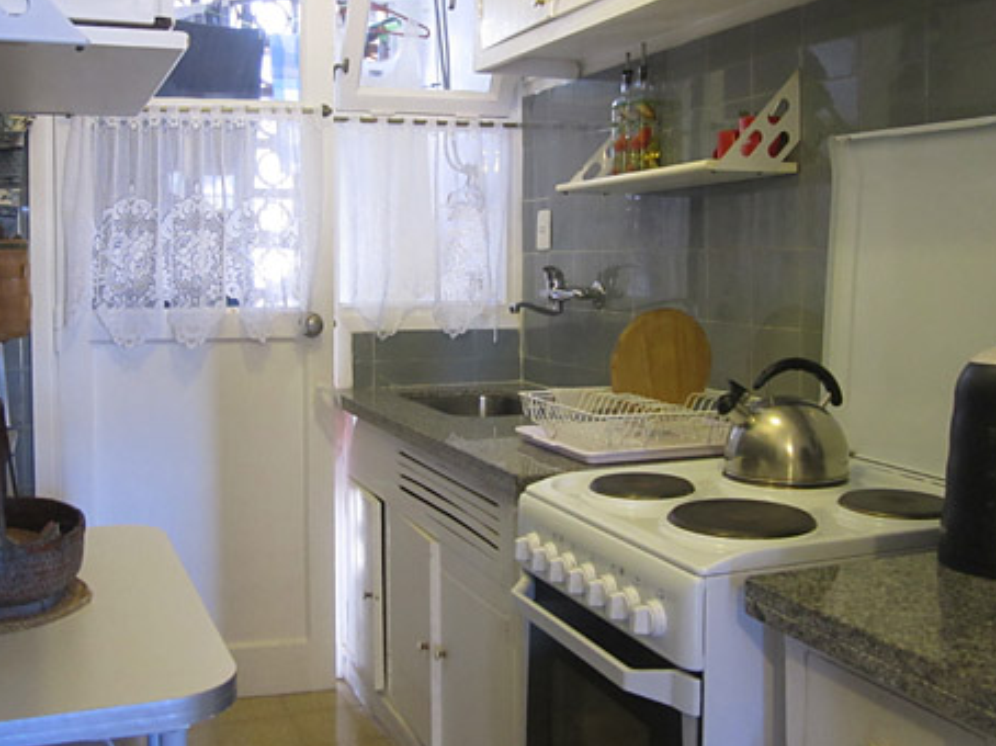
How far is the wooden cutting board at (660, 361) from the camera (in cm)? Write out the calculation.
Edges: (610, 356), (711, 356)
True size ≈ 23.4 cm
Size in pixels = 711 - 610 = 101 px
Focal length ≈ 1010 px
Depth = focal length × true size / size in pixels = 1010 × 23.4 / 101 = 234.0 cm
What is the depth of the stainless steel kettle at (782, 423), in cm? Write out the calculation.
Edges: (714, 403), (842, 403)
True size ≈ 22.3 cm
Size in pixels = 842 - 714 = 128 px
Depth = focal length × true size / size in pixels = 1010 × 22.3 / 128 = 176.0 cm
